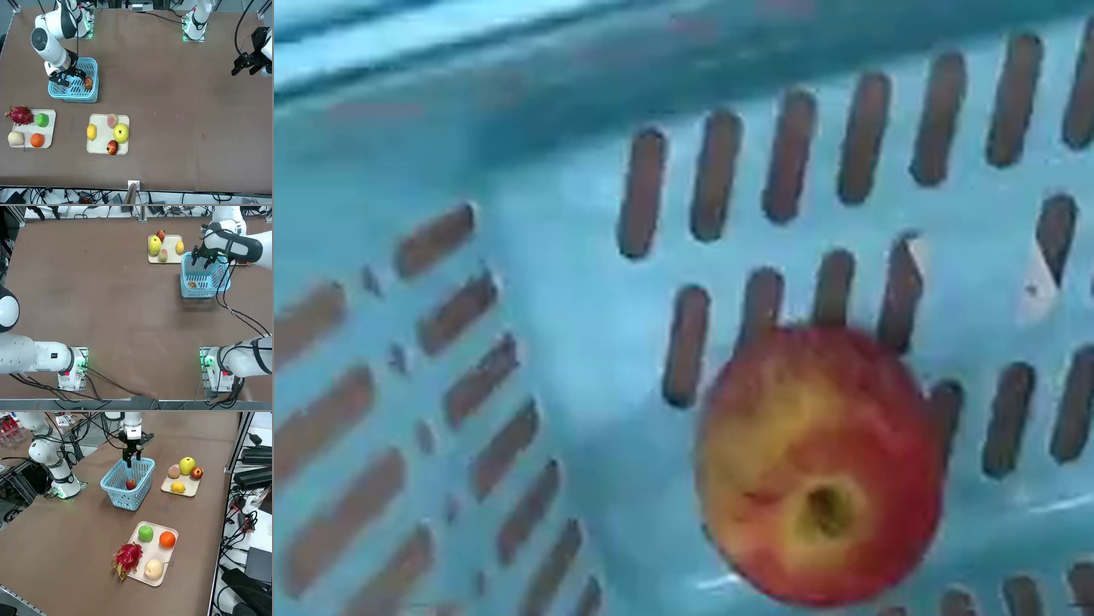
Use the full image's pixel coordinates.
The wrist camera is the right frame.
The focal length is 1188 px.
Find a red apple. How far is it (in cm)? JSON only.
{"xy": [817, 464], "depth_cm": 29.7}
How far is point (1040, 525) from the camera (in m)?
0.364
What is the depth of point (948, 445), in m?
0.362
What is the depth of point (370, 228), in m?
0.261
